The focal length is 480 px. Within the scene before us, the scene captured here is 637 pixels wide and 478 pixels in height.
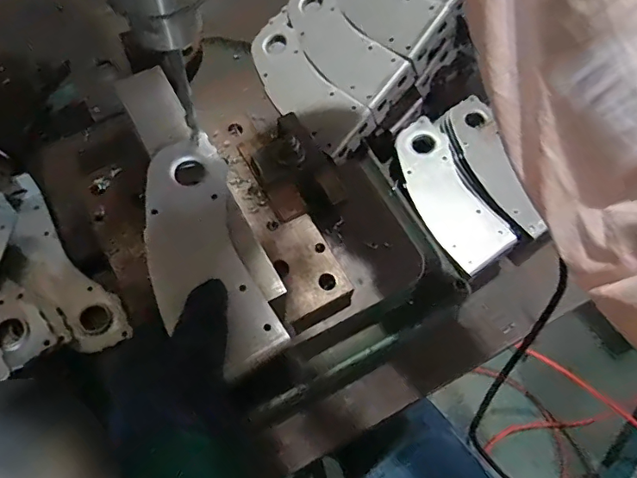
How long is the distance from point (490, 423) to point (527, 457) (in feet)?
0.343

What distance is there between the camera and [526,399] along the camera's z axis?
1.208 metres

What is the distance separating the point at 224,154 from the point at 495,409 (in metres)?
1.018

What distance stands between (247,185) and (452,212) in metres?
0.215

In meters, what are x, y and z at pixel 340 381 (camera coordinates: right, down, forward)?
(0.020, 0.137, 0.466)

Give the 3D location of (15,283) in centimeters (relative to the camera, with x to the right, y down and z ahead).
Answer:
(-26.0, 3.8, 40.0)

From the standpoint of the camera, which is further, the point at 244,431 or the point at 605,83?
the point at 244,431

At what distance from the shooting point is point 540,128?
0.846 feet

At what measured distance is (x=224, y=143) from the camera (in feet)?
1.522

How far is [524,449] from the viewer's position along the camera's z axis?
1.156 meters

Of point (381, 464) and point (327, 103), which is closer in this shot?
point (327, 103)

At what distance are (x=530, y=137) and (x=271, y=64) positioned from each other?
344 mm

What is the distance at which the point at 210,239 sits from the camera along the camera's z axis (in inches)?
12.56

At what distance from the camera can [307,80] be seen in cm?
51.9

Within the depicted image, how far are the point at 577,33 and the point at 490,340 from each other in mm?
342

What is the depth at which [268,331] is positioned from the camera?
0.965 ft

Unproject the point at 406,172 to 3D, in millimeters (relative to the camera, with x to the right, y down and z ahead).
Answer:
(95, -71, 531)

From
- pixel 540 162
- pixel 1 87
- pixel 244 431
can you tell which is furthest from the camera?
pixel 1 87

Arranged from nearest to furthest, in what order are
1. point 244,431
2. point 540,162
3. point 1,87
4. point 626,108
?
point 626,108 → point 540,162 → point 244,431 → point 1,87

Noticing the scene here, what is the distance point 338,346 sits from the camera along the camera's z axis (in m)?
0.471

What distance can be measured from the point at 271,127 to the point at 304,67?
80 mm

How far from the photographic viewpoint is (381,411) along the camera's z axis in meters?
0.463

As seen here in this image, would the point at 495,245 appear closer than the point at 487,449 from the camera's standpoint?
Yes
